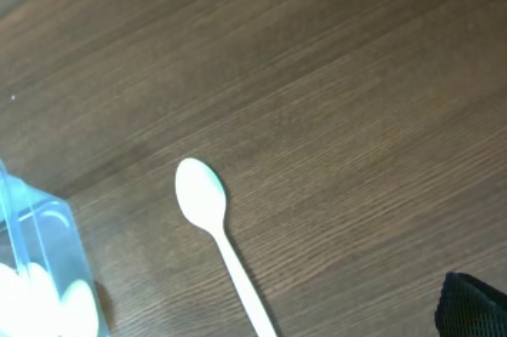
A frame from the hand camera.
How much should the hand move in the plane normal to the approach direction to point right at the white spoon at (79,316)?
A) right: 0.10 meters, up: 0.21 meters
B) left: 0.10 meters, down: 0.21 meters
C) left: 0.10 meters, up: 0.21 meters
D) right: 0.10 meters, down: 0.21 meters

B) left: 0.10 meters, down: 0.21 meters

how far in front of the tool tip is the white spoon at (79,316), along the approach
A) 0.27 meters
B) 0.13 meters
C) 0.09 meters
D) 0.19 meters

D) 0.19 meters

